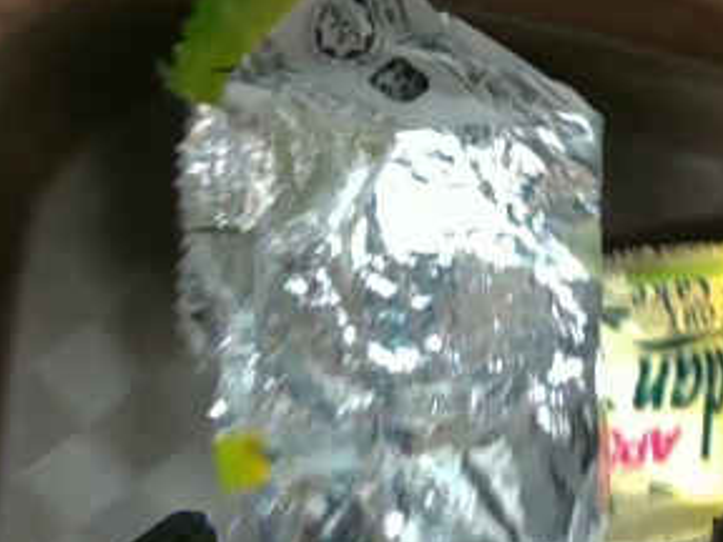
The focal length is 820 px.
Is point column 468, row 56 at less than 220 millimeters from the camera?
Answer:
yes
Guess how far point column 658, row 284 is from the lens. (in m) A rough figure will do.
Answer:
0.14 meters
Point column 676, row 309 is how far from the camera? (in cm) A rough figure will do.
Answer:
14 centimeters
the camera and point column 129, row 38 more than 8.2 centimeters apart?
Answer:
yes
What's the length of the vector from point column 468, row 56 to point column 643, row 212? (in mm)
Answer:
63 millimeters
